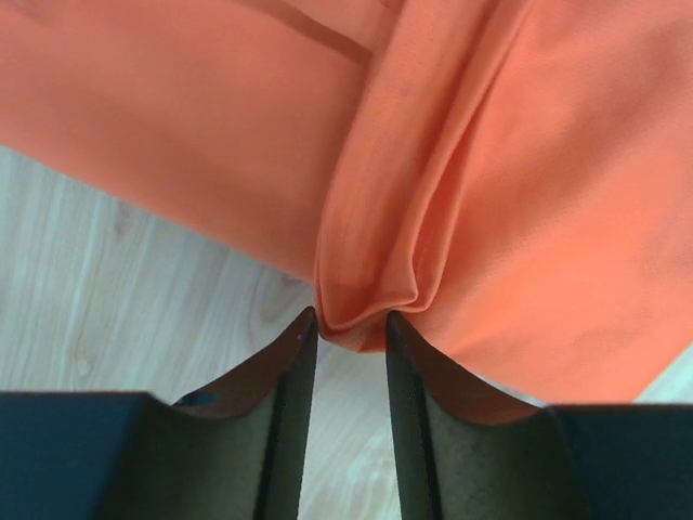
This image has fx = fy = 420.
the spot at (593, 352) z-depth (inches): 6.2
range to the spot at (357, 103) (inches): 5.4
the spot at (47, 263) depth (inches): 6.6
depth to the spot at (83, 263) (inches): 6.6
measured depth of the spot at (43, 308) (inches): 6.9
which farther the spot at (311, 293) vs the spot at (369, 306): spot at (311, 293)
